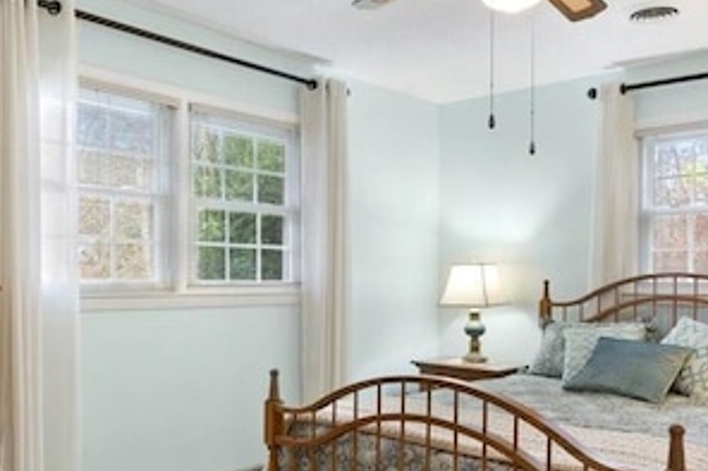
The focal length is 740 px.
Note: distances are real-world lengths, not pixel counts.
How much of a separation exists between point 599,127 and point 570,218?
2.10 ft

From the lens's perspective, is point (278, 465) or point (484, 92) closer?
point (278, 465)

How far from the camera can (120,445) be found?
3.71m

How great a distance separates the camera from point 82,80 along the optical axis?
367cm

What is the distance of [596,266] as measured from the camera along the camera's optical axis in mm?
4602

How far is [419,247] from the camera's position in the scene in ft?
18.5

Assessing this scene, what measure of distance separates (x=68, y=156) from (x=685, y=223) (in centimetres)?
354

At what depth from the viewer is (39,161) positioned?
3.33m

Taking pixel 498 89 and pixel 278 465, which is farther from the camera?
pixel 498 89

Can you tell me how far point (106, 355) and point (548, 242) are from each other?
2981 mm

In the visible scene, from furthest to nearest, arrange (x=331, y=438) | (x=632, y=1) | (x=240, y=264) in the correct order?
(x=240, y=264), (x=632, y=1), (x=331, y=438)

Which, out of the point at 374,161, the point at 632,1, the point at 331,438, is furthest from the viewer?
the point at 374,161

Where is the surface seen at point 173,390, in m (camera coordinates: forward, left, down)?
(3.99, 0.98, 0.85)

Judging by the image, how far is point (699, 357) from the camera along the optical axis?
3571mm

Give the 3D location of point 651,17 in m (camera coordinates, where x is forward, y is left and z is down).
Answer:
(3.82, -1.51, -1.10)

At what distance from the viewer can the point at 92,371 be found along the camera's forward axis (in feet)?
11.9

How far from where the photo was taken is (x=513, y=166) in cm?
532

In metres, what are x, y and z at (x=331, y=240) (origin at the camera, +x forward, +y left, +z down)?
(4.63, 0.14, 0.04)

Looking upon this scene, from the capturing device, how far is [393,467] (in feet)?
8.98

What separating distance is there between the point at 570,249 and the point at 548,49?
1.35 metres

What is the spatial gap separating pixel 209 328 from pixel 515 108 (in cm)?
269

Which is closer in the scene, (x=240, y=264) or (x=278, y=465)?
(x=278, y=465)

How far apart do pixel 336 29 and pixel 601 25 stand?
1.42 meters
